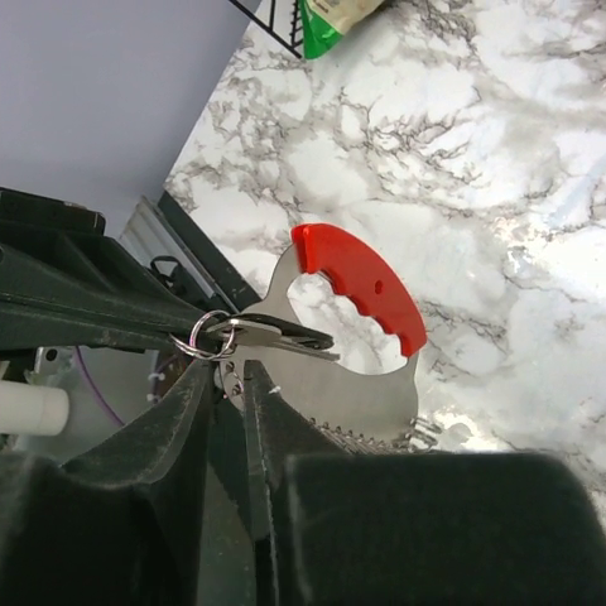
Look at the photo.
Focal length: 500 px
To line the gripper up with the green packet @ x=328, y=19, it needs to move 8.6 cm right.
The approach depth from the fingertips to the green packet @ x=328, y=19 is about 42.3 cm.
